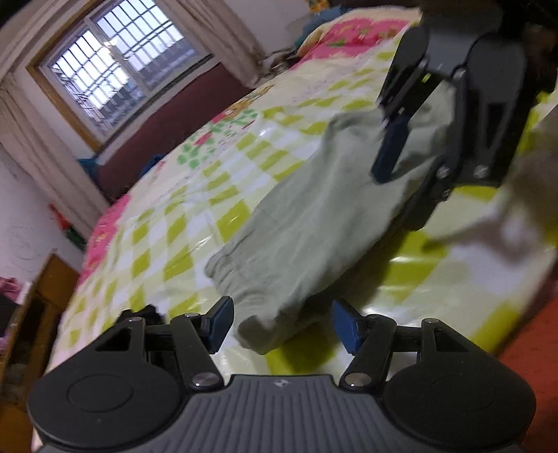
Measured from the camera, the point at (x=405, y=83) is 156 mm away.
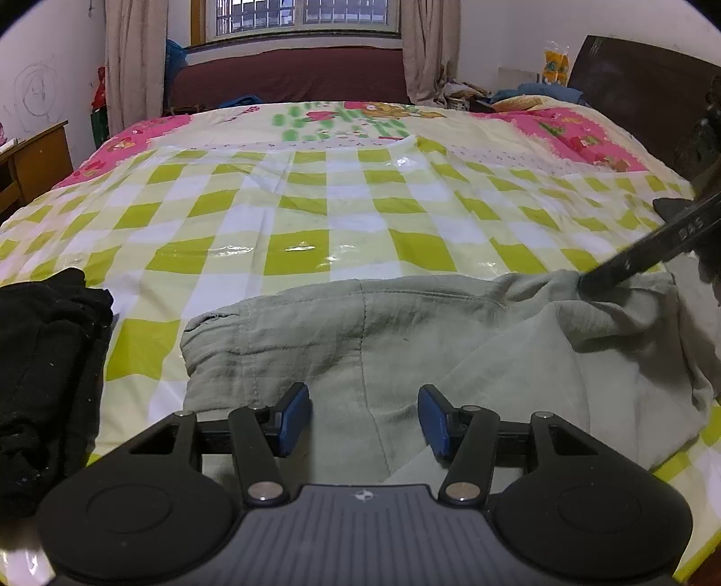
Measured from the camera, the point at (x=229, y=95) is 1658 mm away.
